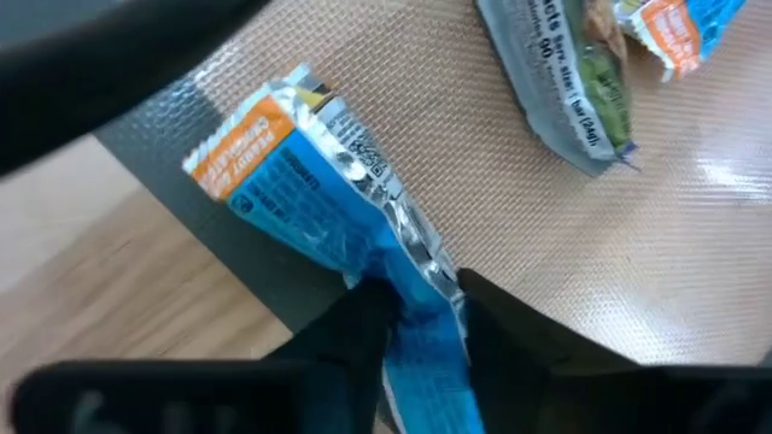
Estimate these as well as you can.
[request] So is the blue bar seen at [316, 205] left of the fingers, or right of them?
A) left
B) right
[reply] A)
